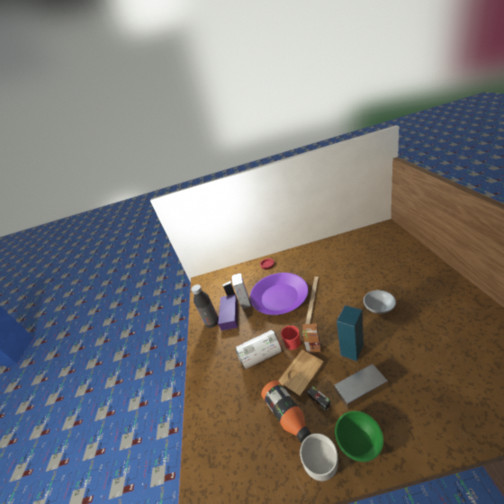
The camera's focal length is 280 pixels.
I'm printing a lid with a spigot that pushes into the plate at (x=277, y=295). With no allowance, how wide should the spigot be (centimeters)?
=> 20.4
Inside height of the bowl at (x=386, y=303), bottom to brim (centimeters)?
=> 2.7
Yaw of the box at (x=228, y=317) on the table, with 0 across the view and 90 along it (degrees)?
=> 88
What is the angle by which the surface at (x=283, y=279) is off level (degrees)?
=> 31
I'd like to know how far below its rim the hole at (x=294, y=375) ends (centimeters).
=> 0.4
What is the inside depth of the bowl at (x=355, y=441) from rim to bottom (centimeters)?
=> 3.1
